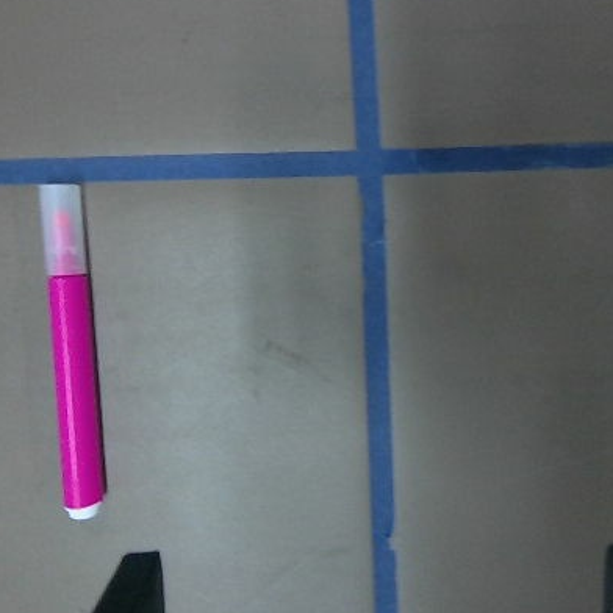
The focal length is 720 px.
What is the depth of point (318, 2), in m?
0.271
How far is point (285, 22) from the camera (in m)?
0.272
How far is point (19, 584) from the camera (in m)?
0.297
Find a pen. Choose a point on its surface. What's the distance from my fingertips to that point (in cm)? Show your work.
Where the fingertips would meet: pixel (379, 564), depth ≈ 16.0 cm
Pen: pixel (74, 352), depth ≈ 28.2 cm
Forward = object depth - fingertip depth = 28.2 - 16.0 = 12.2 cm
Right of the fingertips ≈ -11.0 cm
Down from the fingertips ≈ -3.8 cm
Straight-line distance = √(forward² + right² + down²) = √(12.2² + (-11.0)² + (-3.8)²) = 16.9 cm
